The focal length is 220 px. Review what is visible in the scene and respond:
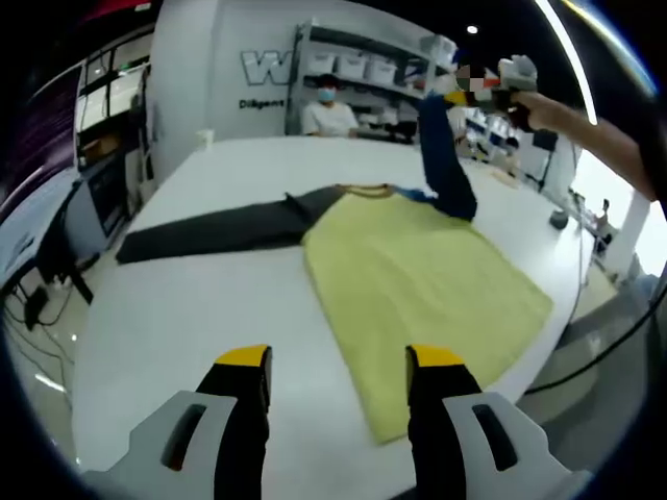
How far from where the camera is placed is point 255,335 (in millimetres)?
195

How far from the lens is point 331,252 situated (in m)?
0.294

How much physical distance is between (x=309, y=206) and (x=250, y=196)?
0.516 ft

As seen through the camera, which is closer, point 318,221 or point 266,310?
point 266,310

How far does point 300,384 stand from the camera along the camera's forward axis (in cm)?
16.2

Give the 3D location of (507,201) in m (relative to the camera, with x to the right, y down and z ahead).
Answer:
(0.599, -0.177, 0.605)

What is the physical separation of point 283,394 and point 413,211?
0.376 meters

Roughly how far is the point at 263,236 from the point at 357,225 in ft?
0.487

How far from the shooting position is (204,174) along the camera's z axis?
0.582 m

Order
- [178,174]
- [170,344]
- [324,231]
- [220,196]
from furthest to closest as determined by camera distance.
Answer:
[178,174]
[220,196]
[324,231]
[170,344]

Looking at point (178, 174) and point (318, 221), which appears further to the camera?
point (178, 174)

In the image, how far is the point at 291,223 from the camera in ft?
1.123

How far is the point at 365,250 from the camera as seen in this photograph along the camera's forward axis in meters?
0.303

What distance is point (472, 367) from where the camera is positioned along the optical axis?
0.568 feet

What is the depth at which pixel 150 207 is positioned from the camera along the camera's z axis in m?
0.403

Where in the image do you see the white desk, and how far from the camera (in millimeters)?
[188, 302], 214 millimeters

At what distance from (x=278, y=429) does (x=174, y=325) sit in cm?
15.8

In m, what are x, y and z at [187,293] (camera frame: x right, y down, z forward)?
(-0.187, 0.052, 0.224)
